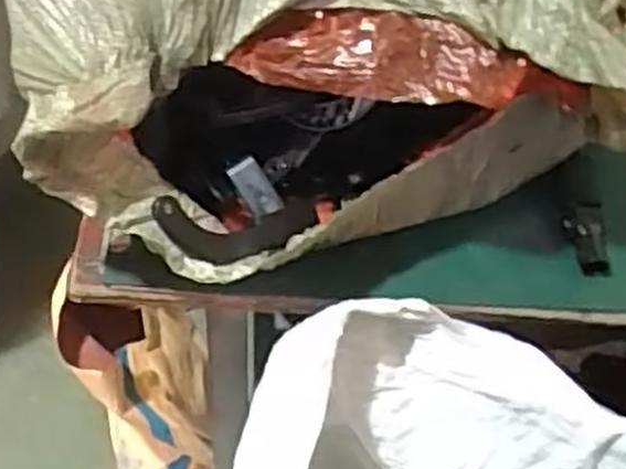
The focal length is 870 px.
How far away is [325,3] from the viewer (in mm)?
547

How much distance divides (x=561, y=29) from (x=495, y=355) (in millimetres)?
240

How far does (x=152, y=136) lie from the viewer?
639 mm

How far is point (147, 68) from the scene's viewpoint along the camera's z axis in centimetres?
55.9

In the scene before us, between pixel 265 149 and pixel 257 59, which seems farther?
pixel 265 149

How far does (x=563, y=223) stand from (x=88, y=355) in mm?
677

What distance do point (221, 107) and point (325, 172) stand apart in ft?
0.30

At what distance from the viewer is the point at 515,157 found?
0.64 meters

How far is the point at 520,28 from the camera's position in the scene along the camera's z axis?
0.51 metres

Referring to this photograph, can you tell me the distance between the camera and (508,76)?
520mm

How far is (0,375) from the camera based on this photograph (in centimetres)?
144.4

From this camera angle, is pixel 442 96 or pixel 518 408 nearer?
pixel 442 96

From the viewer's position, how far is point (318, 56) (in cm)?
55.9

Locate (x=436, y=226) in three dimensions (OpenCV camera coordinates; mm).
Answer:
(90, -8, 675)

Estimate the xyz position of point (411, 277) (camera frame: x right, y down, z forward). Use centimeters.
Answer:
(6.9, 3.0, 65.9)

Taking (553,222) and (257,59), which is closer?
(257,59)

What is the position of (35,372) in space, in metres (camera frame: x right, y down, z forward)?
(-0.463, 0.230, 1.440)

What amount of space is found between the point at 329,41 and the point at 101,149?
175mm

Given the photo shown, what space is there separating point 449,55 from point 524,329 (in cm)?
21.9

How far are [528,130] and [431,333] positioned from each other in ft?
0.51

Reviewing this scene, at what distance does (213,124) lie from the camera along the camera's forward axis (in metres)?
0.63
